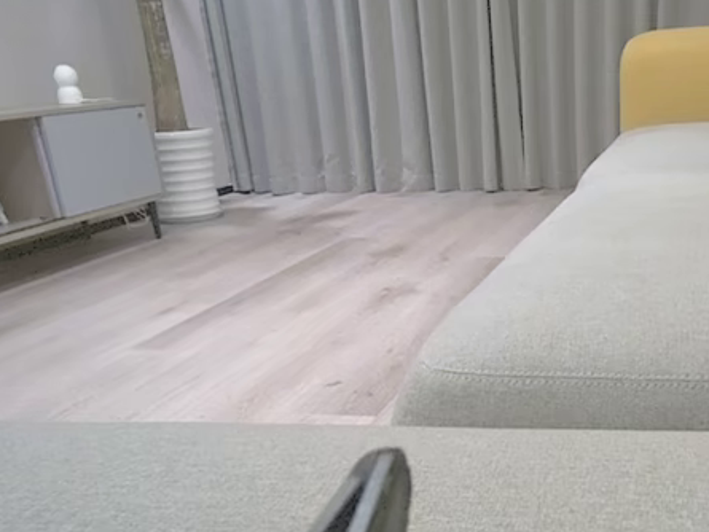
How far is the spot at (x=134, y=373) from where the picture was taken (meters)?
1.849m.
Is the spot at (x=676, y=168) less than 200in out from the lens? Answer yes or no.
Yes.
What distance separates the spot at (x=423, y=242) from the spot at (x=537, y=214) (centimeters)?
62.5cm.
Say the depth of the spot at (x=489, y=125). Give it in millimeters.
3879mm.
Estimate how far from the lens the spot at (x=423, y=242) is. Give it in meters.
2.873m.
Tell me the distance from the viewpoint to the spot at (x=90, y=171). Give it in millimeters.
3042mm.
